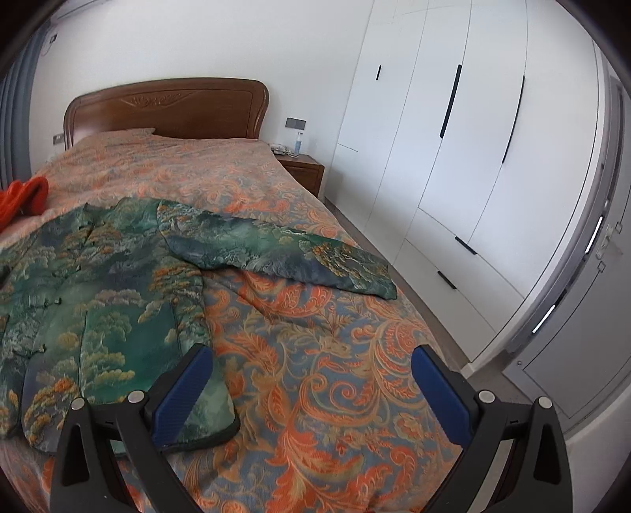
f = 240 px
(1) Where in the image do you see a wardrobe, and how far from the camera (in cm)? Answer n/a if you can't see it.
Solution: [454, 158], 106.8 cm
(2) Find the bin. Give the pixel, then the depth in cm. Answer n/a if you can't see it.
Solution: n/a
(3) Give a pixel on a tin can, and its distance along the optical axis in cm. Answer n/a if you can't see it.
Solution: n/a
